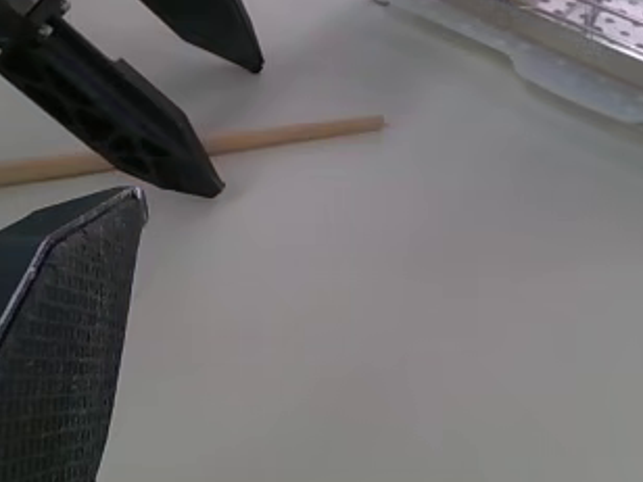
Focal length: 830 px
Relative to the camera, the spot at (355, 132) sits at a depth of 28.5 cm.
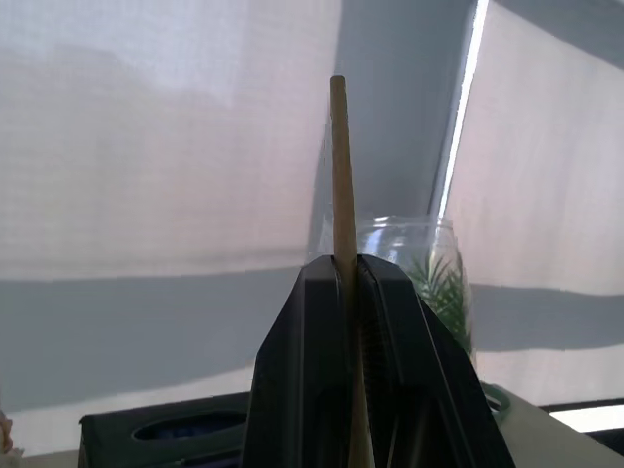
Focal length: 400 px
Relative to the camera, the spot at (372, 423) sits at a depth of 6.8 cm.
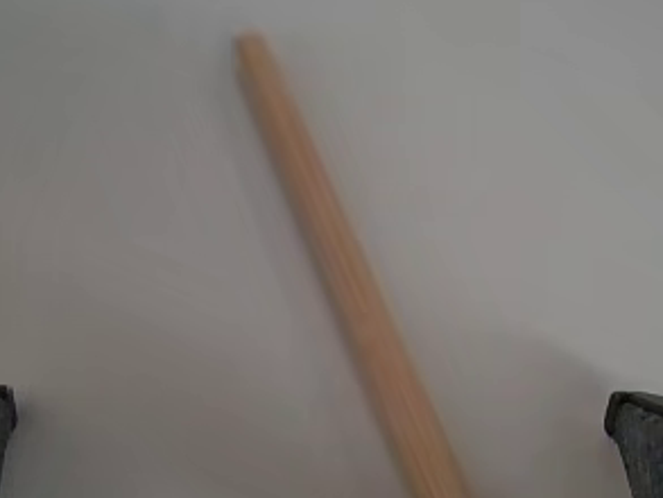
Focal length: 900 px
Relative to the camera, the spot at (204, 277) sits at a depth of 10.8 cm.
